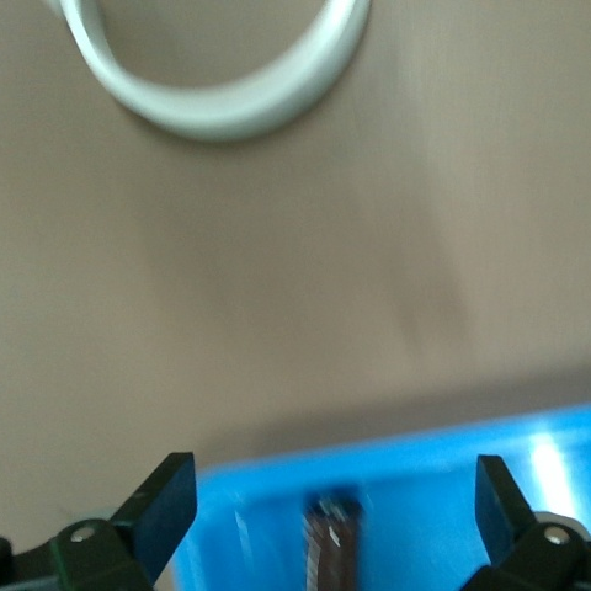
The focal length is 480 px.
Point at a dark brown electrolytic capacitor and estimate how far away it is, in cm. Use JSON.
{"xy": [333, 520], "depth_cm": 22.2}
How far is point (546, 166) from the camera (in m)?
0.234
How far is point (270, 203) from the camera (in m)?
0.255
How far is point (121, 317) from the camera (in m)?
0.268
